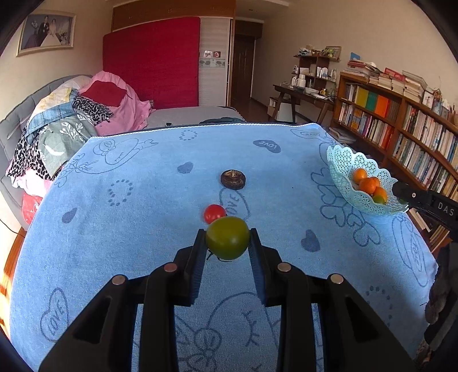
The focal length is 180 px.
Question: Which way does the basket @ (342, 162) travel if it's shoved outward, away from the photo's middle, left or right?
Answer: Right.

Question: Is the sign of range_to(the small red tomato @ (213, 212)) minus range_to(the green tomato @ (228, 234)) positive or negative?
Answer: Positive.

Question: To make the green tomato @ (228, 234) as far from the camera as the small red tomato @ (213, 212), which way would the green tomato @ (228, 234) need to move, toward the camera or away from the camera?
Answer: Away from the camera.

